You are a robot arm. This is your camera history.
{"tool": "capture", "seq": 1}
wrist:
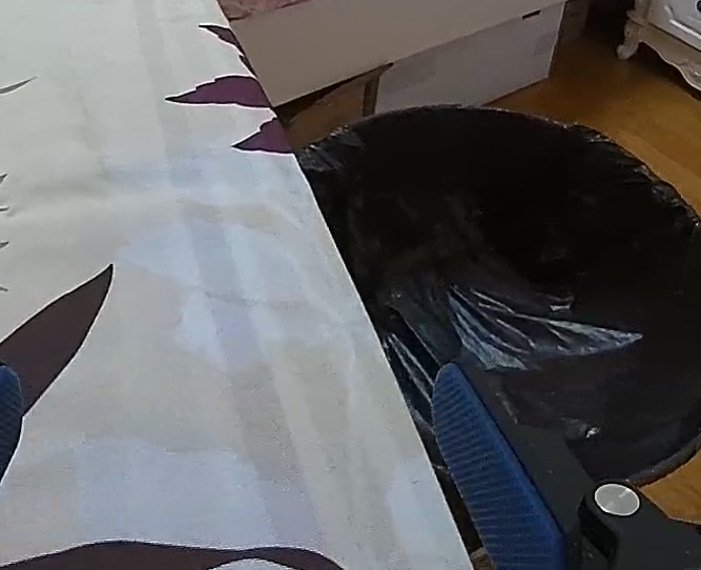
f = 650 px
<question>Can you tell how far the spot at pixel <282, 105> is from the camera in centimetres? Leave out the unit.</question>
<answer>100.7</answer>
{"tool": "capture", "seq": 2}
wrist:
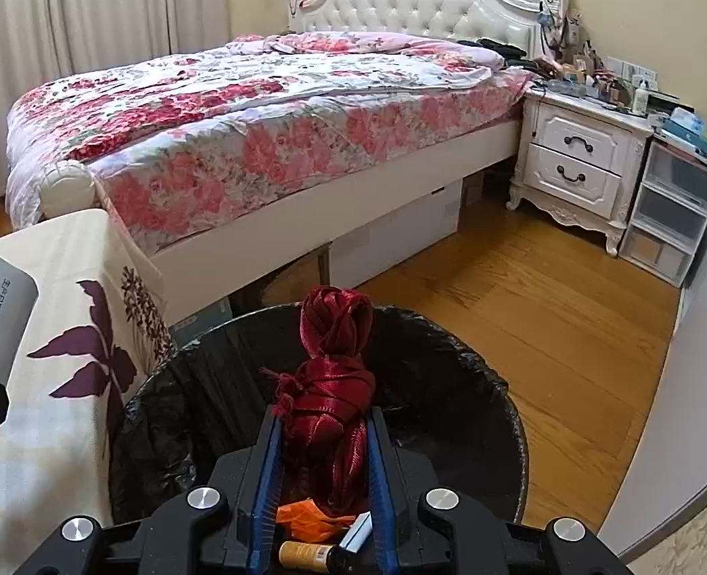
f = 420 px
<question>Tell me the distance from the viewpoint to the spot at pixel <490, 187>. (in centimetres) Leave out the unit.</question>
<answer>188.3</answer>
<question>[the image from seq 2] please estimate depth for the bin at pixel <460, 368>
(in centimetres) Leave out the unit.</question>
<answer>30.3</answer>
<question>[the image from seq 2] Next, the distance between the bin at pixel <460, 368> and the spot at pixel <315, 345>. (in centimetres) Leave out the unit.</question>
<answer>20.8</answer>
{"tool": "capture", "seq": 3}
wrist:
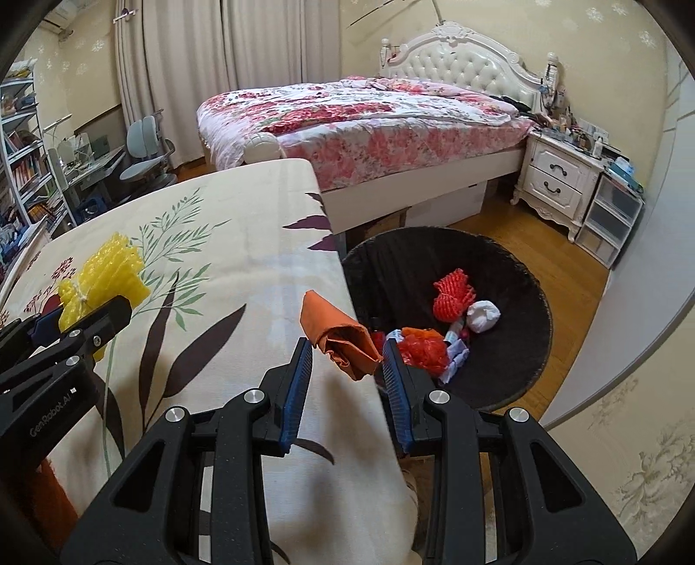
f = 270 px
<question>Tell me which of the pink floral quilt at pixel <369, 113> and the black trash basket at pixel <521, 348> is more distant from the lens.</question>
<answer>pink floral quilt</answer>
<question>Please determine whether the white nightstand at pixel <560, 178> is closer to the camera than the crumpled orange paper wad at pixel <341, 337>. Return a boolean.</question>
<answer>False</answer>
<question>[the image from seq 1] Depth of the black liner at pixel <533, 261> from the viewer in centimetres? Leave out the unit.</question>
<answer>46.1</answer>
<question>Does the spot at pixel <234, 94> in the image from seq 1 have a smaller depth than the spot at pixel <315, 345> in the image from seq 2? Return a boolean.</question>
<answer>False</answer>
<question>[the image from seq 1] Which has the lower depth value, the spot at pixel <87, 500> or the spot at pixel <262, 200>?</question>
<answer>spot at pixel <87, 500></answer>
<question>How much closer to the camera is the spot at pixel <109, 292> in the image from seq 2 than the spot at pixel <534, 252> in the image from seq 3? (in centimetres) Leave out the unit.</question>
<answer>92.6</answer>
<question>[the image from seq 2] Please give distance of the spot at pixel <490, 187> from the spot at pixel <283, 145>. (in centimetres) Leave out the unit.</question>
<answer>134.7</answer>
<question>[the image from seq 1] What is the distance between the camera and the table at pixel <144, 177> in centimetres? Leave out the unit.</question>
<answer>24.0</answer>
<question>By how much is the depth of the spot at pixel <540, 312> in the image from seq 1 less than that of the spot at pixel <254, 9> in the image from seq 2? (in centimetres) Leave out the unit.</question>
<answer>233.8</answer>
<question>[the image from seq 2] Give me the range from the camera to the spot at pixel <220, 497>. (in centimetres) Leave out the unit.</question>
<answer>7.2</answer>
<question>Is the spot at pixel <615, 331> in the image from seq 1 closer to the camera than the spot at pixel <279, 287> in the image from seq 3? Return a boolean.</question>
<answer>False</answer>
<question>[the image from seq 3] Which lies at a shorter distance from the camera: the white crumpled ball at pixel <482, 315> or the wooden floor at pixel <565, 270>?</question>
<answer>white crumpled ball</answer>
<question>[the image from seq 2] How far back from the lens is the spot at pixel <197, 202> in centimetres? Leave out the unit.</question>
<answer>72.6</answer>
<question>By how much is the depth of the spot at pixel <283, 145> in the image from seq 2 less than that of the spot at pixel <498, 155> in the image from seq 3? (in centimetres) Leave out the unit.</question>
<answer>38.5</answer>
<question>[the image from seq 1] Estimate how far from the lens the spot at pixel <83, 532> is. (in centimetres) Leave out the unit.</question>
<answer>14.7</answer>
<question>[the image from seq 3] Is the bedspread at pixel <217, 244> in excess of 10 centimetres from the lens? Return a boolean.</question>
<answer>True</answer>
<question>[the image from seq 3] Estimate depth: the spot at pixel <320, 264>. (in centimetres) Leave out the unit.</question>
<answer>23.0</answer>
